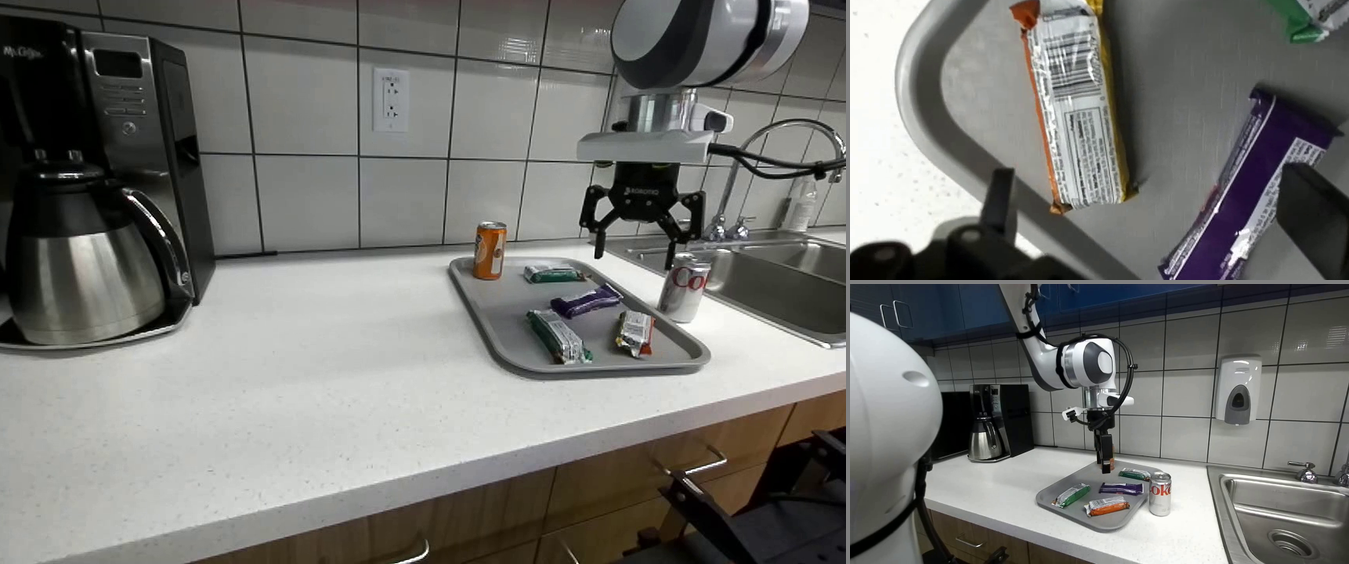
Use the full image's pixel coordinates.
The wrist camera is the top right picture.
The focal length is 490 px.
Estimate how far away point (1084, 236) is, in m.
0.297
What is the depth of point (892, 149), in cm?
29.2
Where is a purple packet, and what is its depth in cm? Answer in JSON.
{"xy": [1239, 196], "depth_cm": 26.0}
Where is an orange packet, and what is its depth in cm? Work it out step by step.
Pixel: (1078, 101)
Edges: (1035, 103), (1113, 88)
Size in the image = √((1113 − 1035)² + (103 − 88)²) = 79 px
Actual size ≈ 4.0 cm
Distance from the camera = focal length × actual size / size in the image = 490 × 4.0 / 79 = 24.8 cm
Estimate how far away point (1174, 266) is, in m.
0.289
